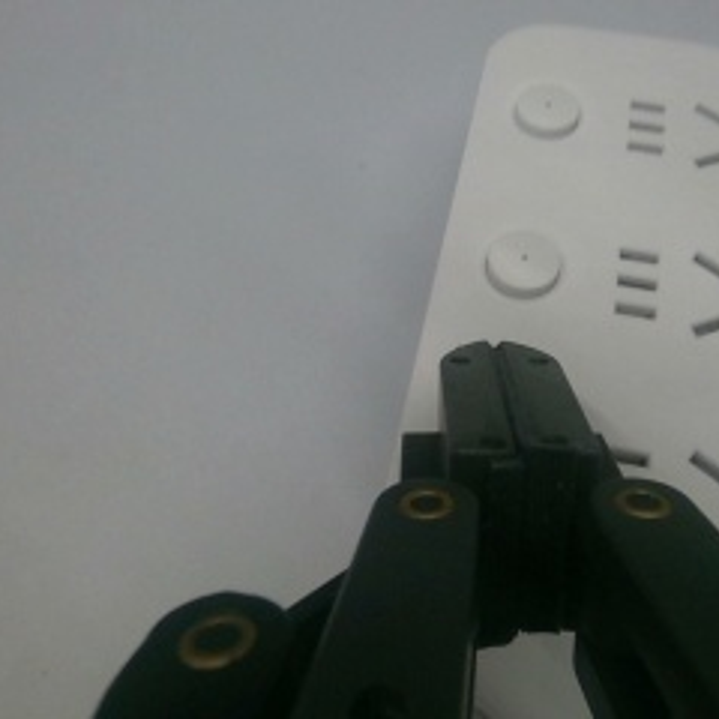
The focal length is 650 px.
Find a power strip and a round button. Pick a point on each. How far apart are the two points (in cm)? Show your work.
Power strip: pixel (609, 253), depth: about 12.6 cm
Round button: pixel (525, 262), depth: about 12.4 cm
Gap in the image plane: about 1.7 cm
Depth gap = 12.6 - 12.4 = 0.2 cm
Distance = sqrt(gap in the image plane^2 + depth gap^2) = sqrt(1.7^2 + 0.2^2) = 1.7 cm
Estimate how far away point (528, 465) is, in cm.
7.2
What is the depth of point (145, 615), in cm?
12.6
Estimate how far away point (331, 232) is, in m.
0.168
